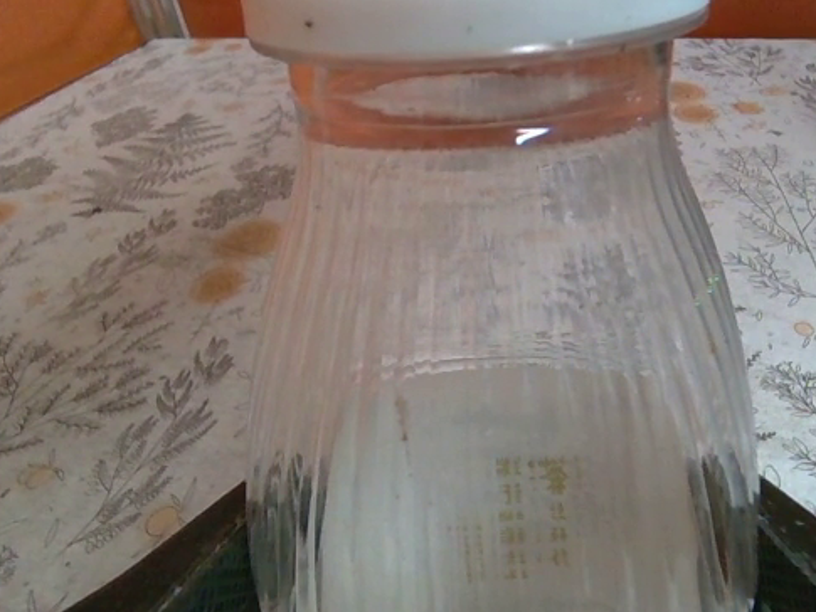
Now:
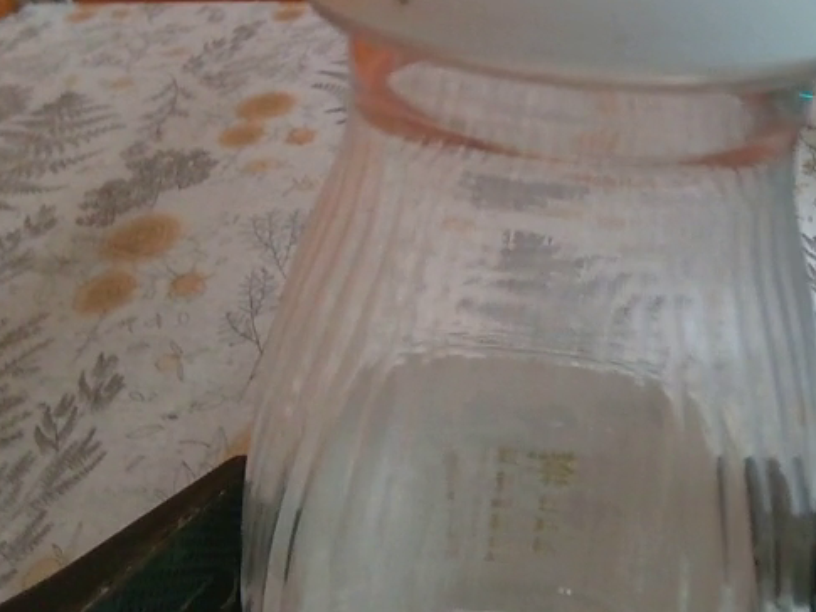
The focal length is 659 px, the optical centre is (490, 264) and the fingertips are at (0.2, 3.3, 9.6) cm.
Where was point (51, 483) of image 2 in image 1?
[170, 443]
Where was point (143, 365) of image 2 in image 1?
[250, 349]
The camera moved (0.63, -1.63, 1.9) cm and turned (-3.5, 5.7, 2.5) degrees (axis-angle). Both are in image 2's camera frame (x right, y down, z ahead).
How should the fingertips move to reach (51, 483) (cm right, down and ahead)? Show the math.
Same point in image 1: (170, 443)
Lens distortion: small
Corrected for the turn = (170, 443) rotated by (3.5, -5.7, -2.5) degrees = (98, 425)
Disparity in y = 425 - 483 = -58 px
Pixels from centre = 425 - 264 = 161 px
Depth = (focal length * move down - pixels from centre * move ahead) / disparity = (659 * (-1.63) - 161 * 1.9) / (-58) = (-1074.17 - 305.9) / (-58) = -1380.07 / (-58) = 23.8 cm
Right of the camera ~ -16.1 cm
Down from the camera ~ 8.0 cm
From the fingertips = (right, down, depth) - fingertips = (-16.1, 8.0, 23.8) - (0.2, 3.3, 9.6) = (-16.3, 4.7, 14.2) cm
If I closed now, would that point be between the fingertips? no
